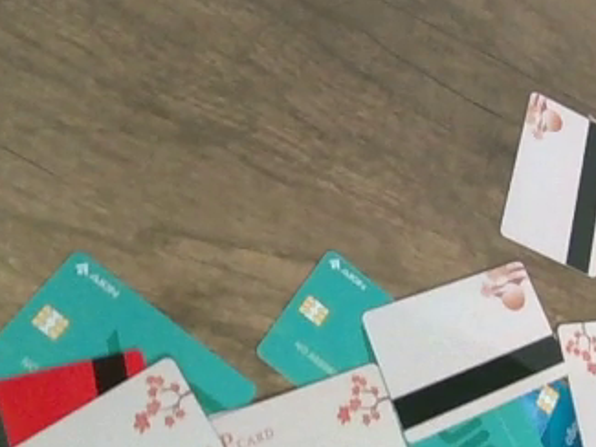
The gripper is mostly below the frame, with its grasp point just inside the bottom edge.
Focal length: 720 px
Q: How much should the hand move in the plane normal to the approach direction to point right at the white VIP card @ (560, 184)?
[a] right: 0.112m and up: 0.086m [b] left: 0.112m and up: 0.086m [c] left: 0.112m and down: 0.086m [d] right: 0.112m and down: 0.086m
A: d
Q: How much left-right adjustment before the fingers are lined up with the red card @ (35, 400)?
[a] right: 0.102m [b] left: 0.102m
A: b
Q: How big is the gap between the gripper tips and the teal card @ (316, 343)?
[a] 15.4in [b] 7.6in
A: b
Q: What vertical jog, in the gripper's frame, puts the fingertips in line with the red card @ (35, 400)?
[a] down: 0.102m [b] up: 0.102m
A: a
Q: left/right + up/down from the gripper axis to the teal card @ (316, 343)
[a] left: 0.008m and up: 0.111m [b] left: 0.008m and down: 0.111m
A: b
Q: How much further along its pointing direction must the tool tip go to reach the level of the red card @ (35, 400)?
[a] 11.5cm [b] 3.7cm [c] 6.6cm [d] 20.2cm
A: a
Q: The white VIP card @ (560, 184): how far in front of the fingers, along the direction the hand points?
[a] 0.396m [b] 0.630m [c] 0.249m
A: c
